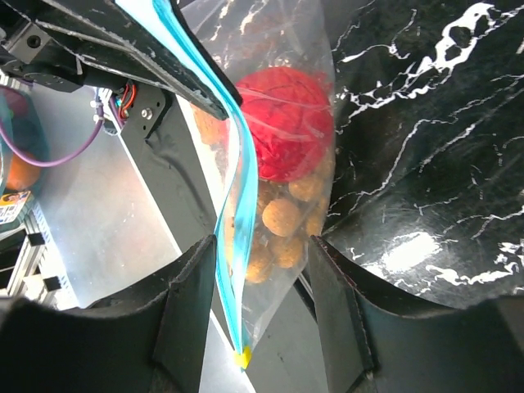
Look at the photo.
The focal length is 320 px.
From which side of the photo should a sideways-moving cover start so that the teal-blue zip strip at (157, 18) stays visible longer than the red fruit at (286, 110), right or left?
right
If this photo were flipped vertically, which side of the red fruit at (286, 110) would the teal-blue zip strip appear on, left or right?
left
Someone ordered these by distance from the lens, farthest first: the teal-blue zip strip, then the red fruit at (286, 110). Is that wrong or correct?
wrong
Switching sharp focus from the teal-blue zip strip to the red fruit at (286, 110), should the focus distance move nearer or farther?
farther
If this photo were flipped upside down, would the teal-blue zip strip appear above the red fruit at (286, 110)?
no
